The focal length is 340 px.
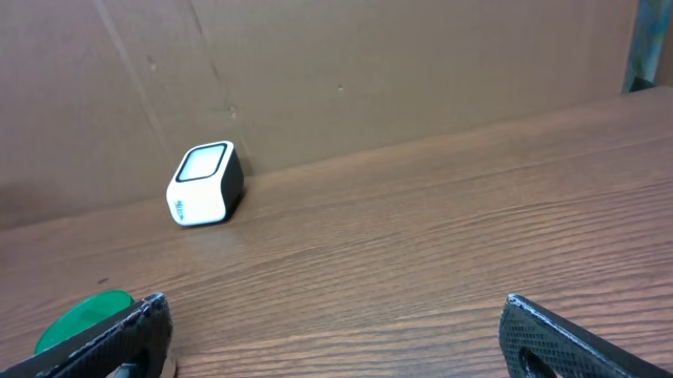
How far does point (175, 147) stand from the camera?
2.059 ft

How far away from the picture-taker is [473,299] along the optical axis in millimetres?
291

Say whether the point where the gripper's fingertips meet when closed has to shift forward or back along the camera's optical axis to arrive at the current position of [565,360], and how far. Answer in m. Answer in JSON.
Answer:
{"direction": "back", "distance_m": 0.025}

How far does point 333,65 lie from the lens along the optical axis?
0.558 meters

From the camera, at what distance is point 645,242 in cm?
30.1

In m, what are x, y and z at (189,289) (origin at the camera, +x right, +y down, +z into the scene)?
(-0.166, 0.118, 0.393)

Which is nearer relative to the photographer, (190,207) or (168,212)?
(190,207)

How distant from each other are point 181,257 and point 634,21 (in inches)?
30.21

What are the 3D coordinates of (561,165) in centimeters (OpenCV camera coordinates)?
(29.4, -2.9, 43.6)

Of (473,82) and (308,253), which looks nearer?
(308,253)

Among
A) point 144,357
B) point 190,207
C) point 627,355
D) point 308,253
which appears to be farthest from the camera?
point 190,207

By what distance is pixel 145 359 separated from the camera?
0.272ft

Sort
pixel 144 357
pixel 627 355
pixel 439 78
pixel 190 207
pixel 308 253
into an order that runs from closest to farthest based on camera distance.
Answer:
1. pixel 627 355
2. pixel 144 357
3. pixel 308 253
4. pixel 190 207
5. pixel 439 78

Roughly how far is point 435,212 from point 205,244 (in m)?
0.310

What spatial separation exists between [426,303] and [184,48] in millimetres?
523

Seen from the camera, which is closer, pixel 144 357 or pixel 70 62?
pixel 144 357

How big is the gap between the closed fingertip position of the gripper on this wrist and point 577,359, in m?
0.056

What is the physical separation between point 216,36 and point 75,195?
43.9 cm

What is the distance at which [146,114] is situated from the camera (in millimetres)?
600

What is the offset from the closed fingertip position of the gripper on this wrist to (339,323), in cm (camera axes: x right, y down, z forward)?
(0.5, 8.6, 20.7)

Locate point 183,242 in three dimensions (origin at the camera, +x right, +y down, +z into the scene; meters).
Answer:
(-0.217, 0.079, 0.491)

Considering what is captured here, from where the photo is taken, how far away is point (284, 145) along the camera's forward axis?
624 millimetres

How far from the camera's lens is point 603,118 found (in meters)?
0.521

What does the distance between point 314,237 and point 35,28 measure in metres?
0.560

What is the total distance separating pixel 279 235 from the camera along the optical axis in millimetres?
447

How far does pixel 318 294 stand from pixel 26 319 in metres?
0.372

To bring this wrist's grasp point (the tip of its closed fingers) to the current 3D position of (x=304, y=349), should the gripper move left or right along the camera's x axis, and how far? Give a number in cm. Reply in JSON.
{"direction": "left", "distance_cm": 2.4}
